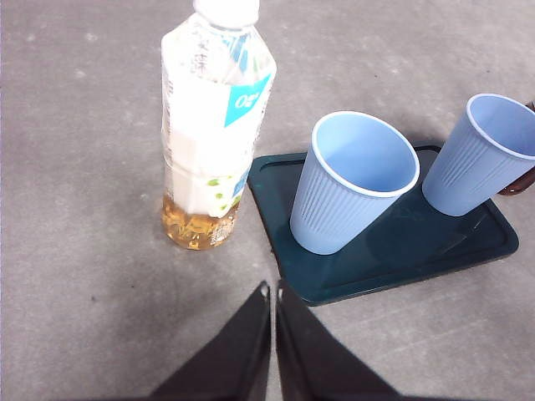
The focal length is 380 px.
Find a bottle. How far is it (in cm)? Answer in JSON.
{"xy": [218, 63], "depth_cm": 18.1}
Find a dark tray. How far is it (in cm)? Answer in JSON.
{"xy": [415, 242], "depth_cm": 37.3}
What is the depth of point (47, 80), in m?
0.393
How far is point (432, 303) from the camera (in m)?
0.344
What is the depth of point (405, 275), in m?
0.347
